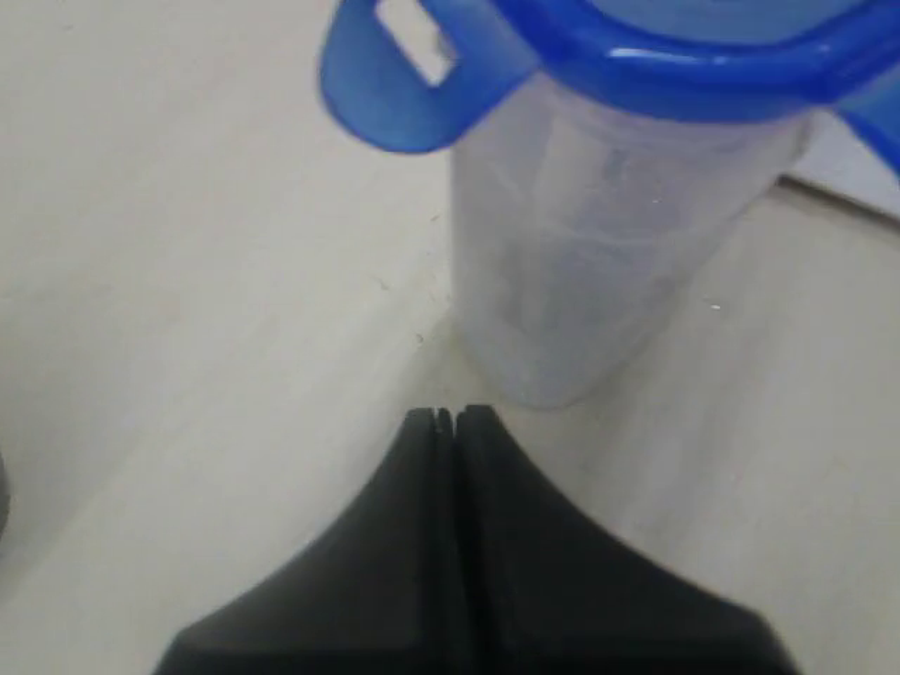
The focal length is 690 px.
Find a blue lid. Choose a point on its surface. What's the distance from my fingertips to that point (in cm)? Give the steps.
Where the fingertips would meet: pixel (456, 489), depth ≈ 12.0 cm
Blue lid: pixel (672, 59), depth ≈ 9.0 cm
Ahead = object depth − fingertip depth = 9.0 − 12.0 = -3.0 cm
Right of the fingertips ≈ 2.7 cm
Down from the fingertips ≈ -6.4 cm
Distance = √(ahead² + right² + down²) = √((-3.0)² + 2.7² + (-6.4)²) = 7.6 cm
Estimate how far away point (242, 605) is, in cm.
6.2
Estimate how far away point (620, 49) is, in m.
0.09
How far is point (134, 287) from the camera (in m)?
0.27
